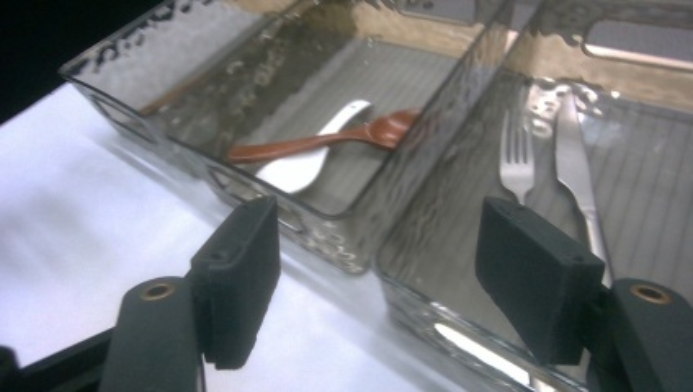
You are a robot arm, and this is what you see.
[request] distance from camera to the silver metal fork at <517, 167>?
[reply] around 26.8 centimetres
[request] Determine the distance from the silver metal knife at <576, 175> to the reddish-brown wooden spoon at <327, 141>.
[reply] around 18.6 centimetres
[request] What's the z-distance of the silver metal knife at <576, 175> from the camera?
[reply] around 25.3 centimetres
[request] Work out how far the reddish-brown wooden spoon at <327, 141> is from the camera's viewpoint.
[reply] around 29.1 centimetres
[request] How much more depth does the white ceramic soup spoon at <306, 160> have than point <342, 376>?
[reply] around 8.2 centimetres
